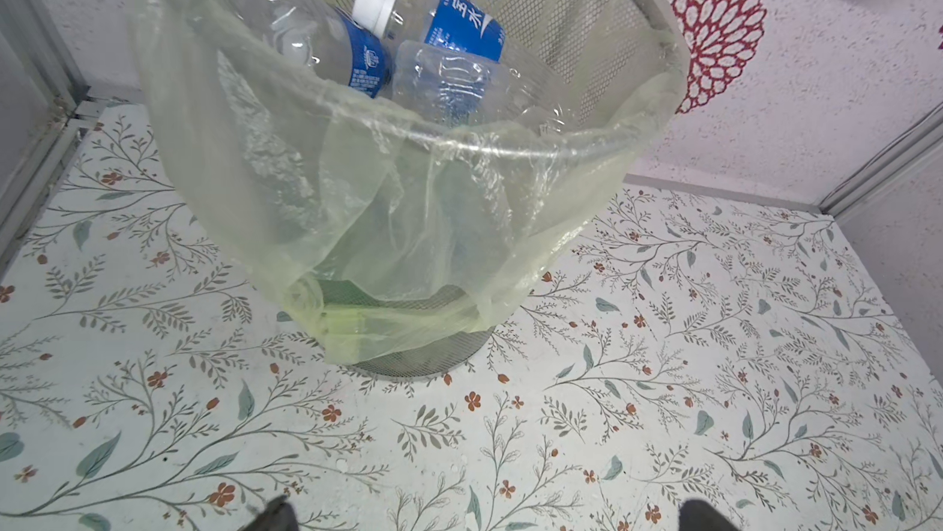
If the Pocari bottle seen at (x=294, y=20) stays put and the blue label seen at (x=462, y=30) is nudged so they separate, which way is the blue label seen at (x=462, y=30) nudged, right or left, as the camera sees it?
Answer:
right
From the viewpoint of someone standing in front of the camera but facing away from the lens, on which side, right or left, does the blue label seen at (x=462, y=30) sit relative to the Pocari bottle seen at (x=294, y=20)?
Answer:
right
